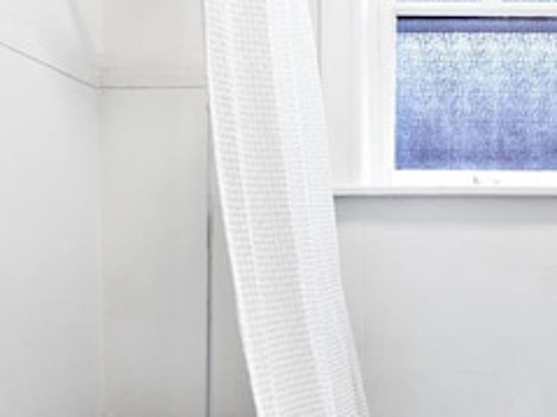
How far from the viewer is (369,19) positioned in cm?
190

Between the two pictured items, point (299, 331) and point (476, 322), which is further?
point (476, 322)

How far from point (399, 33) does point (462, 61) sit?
0.68ft

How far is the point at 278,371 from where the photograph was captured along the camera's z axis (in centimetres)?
109

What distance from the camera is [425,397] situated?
1635 mm

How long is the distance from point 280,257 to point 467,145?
931 millimetres

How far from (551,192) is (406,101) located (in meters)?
0.54

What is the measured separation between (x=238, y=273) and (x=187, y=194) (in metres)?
0.86

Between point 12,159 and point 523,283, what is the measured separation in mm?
1243

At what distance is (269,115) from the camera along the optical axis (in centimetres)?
117

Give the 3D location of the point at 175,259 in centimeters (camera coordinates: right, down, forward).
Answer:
(-26, 15, 192)

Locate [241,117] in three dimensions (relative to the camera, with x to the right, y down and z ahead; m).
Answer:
(-0.05, -0.15, 1.14)

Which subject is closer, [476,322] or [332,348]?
[332,348]

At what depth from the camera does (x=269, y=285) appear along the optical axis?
112cm

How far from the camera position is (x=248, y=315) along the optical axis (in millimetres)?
1072

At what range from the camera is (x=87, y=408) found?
1869 millimetres

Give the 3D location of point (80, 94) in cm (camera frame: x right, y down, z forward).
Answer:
(-48, -29, 193)

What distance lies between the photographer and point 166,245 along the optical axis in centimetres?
193

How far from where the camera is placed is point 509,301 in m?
1.60

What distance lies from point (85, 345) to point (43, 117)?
593 mm
